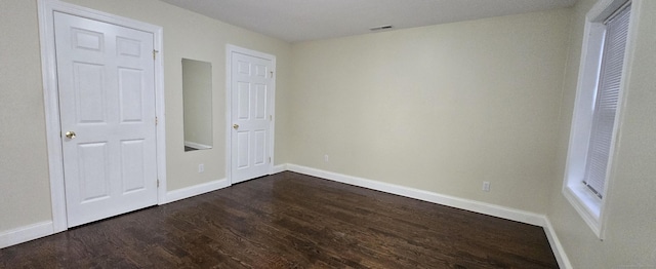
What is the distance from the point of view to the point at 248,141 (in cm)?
431

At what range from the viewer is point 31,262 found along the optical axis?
2.04 metres

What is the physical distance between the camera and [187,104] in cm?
342

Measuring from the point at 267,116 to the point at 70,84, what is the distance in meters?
2.51

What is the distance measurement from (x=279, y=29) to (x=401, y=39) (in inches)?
68.8

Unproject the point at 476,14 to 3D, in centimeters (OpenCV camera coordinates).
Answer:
(167, -134, 303)

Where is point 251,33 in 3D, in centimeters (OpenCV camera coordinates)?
(-116, -154, 409)

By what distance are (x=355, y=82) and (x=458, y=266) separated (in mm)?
2826

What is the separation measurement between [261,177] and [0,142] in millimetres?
2932

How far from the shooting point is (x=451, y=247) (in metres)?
2.45

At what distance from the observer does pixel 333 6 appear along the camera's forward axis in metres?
2.93

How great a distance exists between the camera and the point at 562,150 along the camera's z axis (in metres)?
2.64

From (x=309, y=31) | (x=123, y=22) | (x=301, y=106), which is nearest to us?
(x=123, y=22)

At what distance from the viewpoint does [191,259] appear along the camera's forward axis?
2148mm

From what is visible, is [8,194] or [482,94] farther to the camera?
[482,94]

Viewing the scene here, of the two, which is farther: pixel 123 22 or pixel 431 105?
pixel 431 105

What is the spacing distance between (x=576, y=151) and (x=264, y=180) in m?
3.86

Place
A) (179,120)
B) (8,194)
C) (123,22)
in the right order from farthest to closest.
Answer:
1. (179,120)
2. (123,22)
3. (8,194)

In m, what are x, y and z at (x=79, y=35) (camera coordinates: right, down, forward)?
(-2.30, -0.92, 2.49)

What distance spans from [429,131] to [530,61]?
4.32 feet

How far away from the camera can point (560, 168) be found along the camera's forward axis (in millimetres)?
2643

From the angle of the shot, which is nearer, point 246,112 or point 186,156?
point 186,156

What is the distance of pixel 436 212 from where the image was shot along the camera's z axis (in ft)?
10.8
